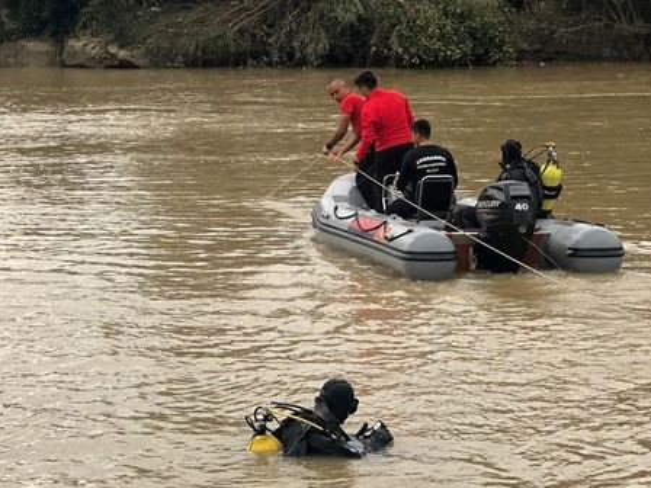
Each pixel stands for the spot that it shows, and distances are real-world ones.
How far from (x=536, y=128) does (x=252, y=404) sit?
1437cm

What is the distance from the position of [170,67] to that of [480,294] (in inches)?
1095

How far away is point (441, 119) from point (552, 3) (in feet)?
51.8

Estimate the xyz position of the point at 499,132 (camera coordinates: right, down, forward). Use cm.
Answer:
(252, -161, 2075)

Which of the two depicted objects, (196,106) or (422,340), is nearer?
(422,340)

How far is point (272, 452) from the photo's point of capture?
22.1ft

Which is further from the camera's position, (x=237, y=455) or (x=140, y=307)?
(x=140, y=307)

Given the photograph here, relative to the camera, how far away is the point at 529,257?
1098cm

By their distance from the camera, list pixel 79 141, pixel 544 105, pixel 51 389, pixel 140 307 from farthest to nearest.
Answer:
pixel 544 105
pixel 79 141
pixel 140 307
pixel 51 389

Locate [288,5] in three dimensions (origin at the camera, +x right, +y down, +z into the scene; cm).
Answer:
(-94, -609, 3633)

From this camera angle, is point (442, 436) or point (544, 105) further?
point (544, 105)

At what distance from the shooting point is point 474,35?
115 feet

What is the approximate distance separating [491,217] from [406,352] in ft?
7.33

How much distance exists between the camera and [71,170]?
58.0 feet

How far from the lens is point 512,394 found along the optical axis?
25.2 ft

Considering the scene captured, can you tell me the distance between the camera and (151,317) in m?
9.61

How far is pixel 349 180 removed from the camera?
13.0m

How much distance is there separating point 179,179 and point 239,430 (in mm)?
9678

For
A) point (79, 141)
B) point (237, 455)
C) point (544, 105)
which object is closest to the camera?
point (237, 455)

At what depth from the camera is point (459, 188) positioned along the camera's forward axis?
15.2 meters

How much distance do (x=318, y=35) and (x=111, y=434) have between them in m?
28.7

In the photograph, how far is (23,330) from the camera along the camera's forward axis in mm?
9334

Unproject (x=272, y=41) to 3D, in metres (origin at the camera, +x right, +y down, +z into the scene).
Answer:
(-1.34, -5.13, 36.08)
